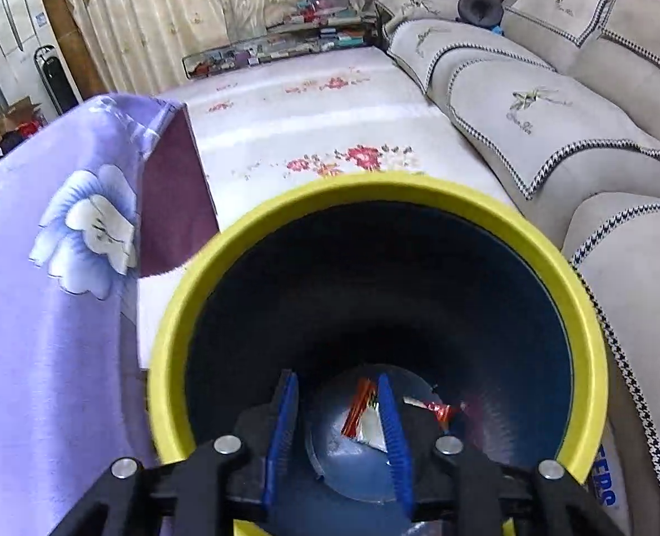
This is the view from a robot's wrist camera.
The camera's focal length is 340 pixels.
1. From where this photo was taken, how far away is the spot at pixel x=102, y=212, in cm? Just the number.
19.4
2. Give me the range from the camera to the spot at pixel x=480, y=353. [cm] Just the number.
22.7
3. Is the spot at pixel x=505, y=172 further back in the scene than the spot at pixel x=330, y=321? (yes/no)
Yes.
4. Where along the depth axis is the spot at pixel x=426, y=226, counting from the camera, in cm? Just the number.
22.3
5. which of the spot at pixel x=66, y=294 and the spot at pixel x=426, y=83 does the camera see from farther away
spot at pixel x=426, y=83
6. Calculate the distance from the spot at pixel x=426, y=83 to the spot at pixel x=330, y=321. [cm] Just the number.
133.3
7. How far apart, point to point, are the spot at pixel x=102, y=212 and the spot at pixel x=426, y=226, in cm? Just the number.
22.3
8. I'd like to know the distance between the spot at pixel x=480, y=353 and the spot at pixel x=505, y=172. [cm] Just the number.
78.8
